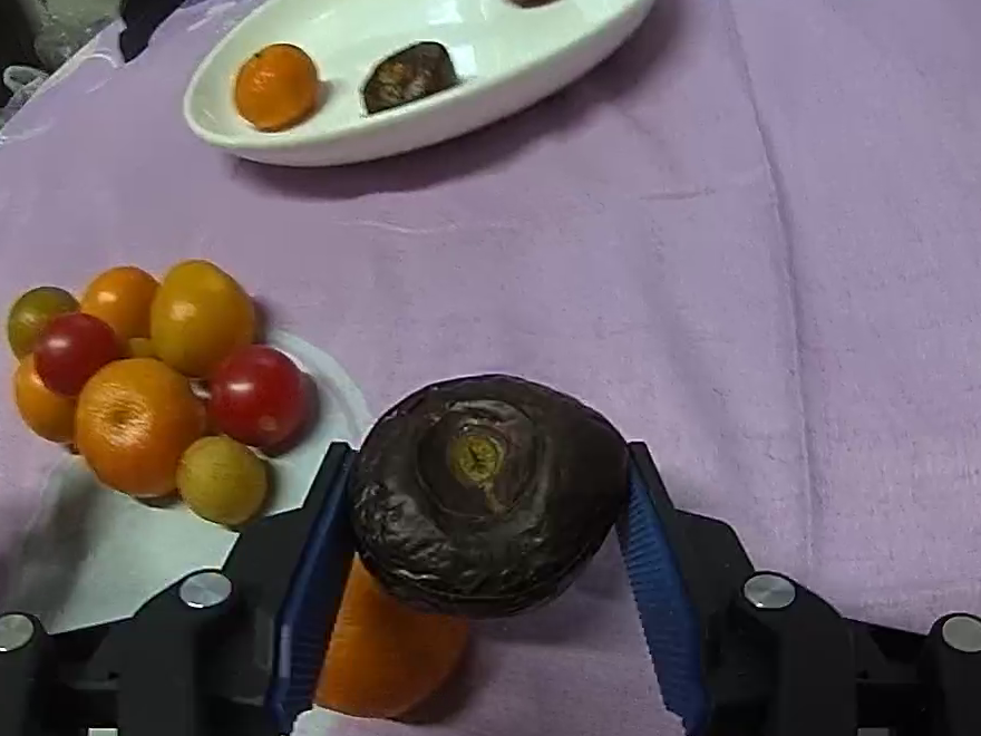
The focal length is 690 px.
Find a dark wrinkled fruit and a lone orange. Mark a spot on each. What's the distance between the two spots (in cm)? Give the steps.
Dark wrinkled fruit: pixel (487, 509), depth ≈ 10.0 cm
Lone orange: pixel (389, 659), depth ≈ 11.5 cm
Difference across the image ≈ 4.1 cm
Depth difference = 11.5 − 10.0 = 1.5 cm
Straight-line distance = √(difference across the image² + depth difference²) = √(4.1² + 1.5²) = 4.4 cm
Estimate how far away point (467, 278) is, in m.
0.22
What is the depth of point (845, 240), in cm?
17.9
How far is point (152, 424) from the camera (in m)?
0.18
